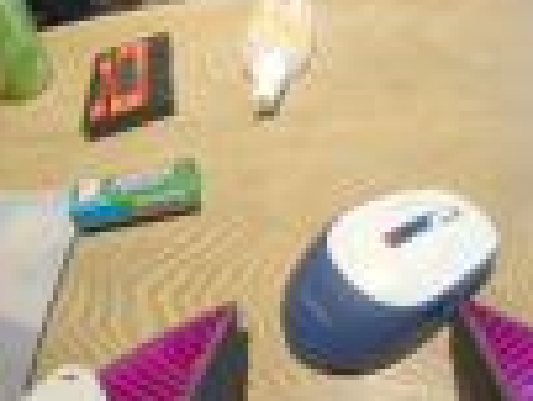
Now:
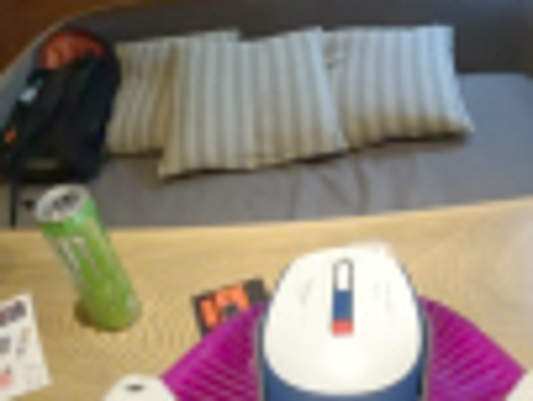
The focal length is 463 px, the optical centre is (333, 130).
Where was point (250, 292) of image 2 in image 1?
[151, 46]
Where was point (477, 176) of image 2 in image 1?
hidden
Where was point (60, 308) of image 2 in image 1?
out of view
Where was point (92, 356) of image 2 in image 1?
out of view
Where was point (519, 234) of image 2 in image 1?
[469, 2]
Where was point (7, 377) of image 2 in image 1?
out of view
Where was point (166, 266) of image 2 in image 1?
[90, 42]
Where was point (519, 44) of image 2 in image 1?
out of view
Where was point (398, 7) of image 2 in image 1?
out of view
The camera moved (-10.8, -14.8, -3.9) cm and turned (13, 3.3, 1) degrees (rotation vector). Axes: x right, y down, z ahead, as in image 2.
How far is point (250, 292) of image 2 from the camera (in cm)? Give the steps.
In image 1: (151, 46)
Lens distortion: too large to triangulate
Depth by eye: about 43.9 cm
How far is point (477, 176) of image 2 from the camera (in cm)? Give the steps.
In image 1: hidden, so can't triangulate
Depth by eye: about 95.9 cm
